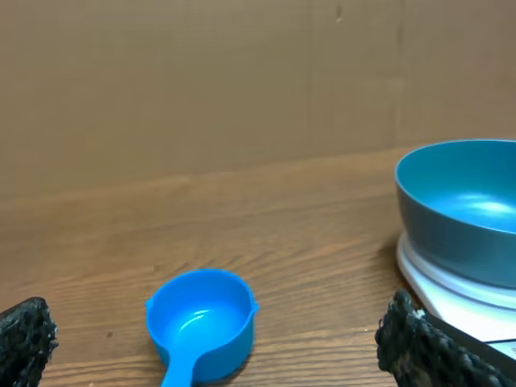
fingertip-to-blue bowl at (482, 191) lateral offset: Right 27 cm
gripper translation to the white scale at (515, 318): Right 22 cm, down 12 cm, forward 12 cm
forward fingertip travel left to the blue bowl at (482, 191): 25 cm
